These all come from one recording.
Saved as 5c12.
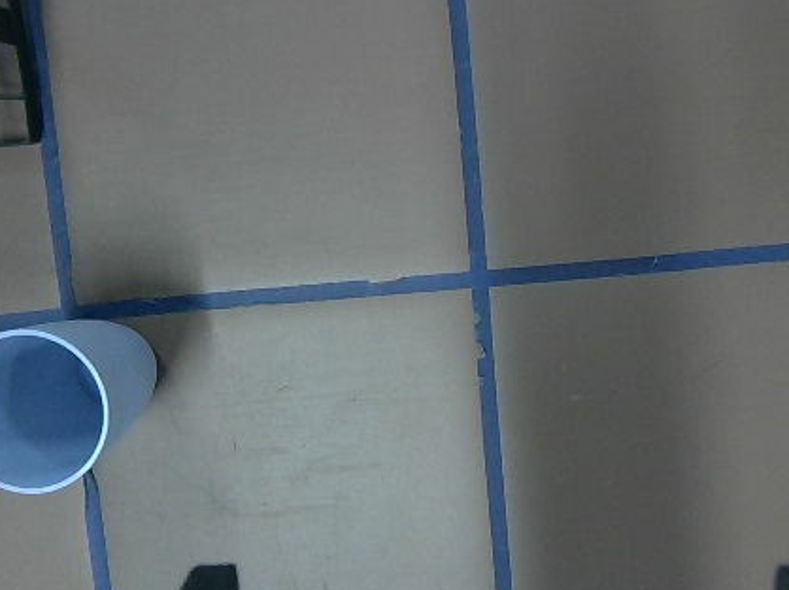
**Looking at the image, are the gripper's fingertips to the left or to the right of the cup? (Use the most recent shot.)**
Right

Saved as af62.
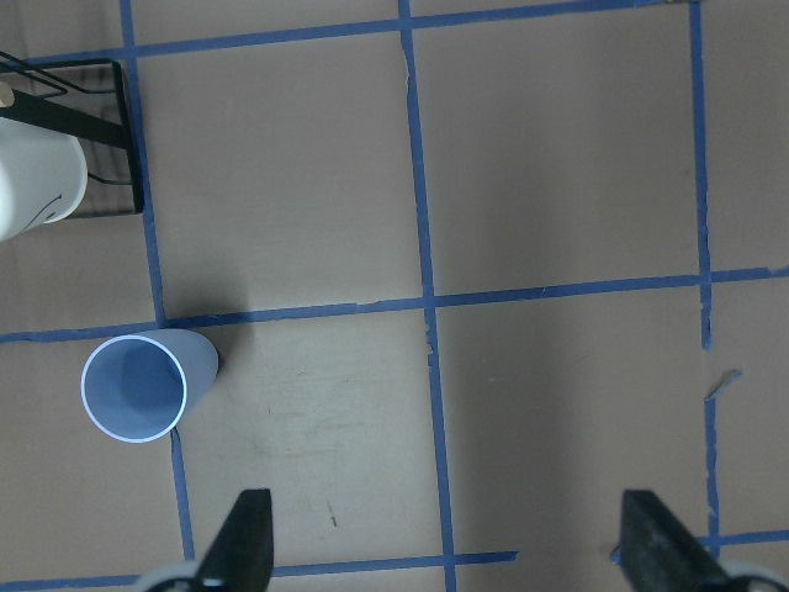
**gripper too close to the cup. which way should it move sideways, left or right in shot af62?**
Right

